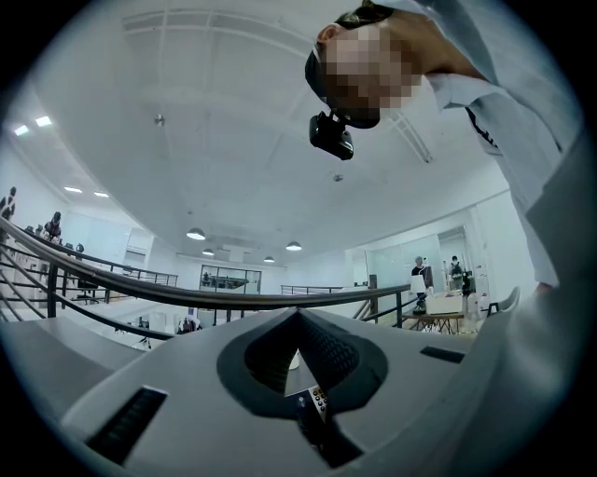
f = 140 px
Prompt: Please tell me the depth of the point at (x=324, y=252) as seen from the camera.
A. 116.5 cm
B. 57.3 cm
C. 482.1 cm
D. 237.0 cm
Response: C

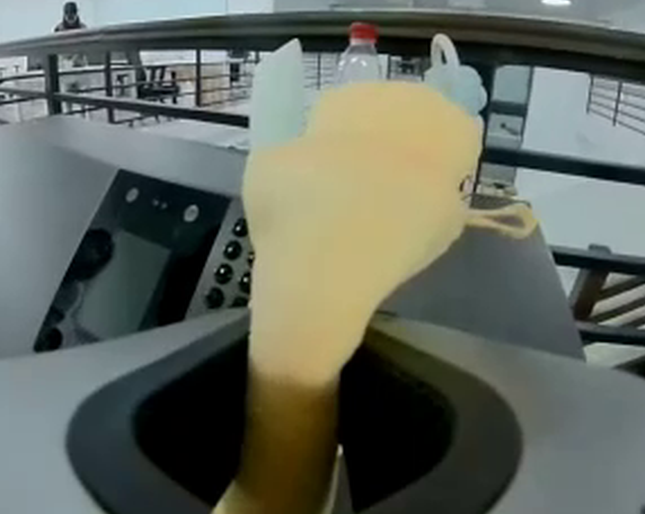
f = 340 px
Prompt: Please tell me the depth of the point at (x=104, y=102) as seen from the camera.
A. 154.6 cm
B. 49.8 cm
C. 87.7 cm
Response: C

